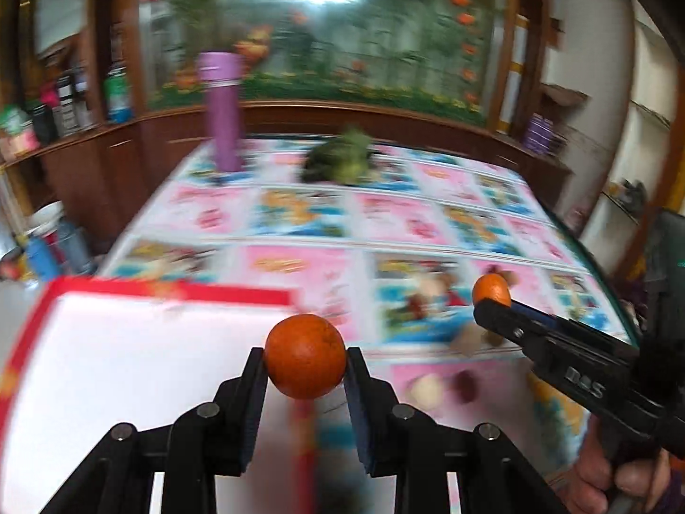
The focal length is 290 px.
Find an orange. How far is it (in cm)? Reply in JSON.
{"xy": [305, 350], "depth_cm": 10.3}
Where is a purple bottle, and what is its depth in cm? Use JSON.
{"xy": [221, 70], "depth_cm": 35.4}
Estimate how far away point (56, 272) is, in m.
1.163
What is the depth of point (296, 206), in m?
0.404
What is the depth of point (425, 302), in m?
0.282
